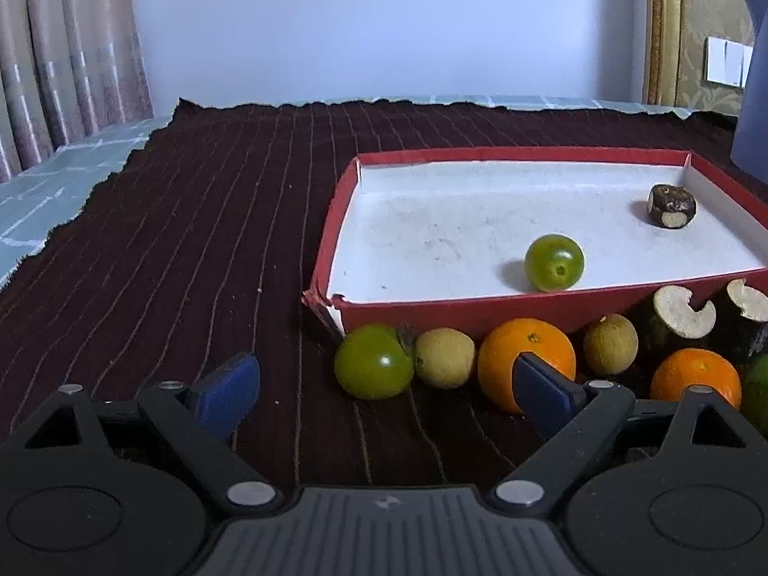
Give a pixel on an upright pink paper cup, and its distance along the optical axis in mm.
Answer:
I don't see the upright pink paper cup anywhere in the frame.
How far does the camera sit from the green tomato at (372, 361) in mm?
Answer:
From where the picture was taken, the green tomato at (372, 361) is about 182 millimeters away.
Locate a round green fruit and estimate the distance from the camera (mm).
Answer:
(554, 263), 239 millimeters
Give the pixel coordinates of the dark striped cloth.
Answer:
(177, 239)
